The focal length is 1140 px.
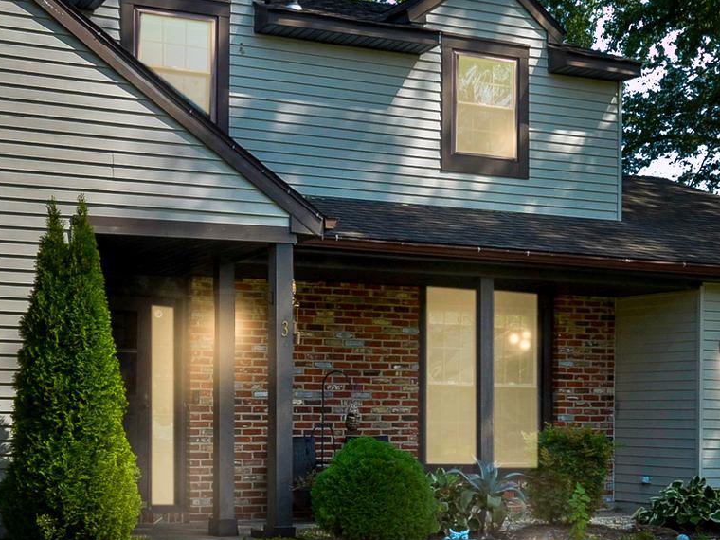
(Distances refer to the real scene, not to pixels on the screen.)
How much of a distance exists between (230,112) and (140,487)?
186 inches

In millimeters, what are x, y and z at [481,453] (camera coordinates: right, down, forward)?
(1297, 1987, 12399)

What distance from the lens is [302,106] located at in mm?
14530

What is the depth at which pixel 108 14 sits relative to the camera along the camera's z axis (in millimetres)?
13291

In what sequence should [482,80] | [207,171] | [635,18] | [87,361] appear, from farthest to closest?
[635,18] → [482,80] → [207,171] → [87,361]

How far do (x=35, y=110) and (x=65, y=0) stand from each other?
9.58 ft

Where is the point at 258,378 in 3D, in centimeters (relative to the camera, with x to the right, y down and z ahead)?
(-114, 121, 1270)

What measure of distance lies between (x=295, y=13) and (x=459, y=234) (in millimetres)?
3480

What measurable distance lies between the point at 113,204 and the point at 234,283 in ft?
6.56

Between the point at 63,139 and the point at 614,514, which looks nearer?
the point at 63,139

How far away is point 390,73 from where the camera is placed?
15114 mm

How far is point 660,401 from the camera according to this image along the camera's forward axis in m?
14.8

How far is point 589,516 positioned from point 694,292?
10.6ft

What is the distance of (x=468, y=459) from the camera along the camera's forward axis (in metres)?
14.1

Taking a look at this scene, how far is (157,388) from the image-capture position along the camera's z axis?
1223 cm

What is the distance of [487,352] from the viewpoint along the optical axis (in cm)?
1300

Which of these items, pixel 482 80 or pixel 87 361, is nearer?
pixel 87 361

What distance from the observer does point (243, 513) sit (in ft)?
41.3

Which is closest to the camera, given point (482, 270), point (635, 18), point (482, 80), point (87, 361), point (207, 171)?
point (87, 361)

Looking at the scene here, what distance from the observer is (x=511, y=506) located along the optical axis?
40.1ft

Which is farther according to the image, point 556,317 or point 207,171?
point 556,317

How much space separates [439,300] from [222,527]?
433cm

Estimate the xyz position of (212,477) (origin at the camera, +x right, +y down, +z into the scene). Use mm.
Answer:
(-1602, 2247, 12197)
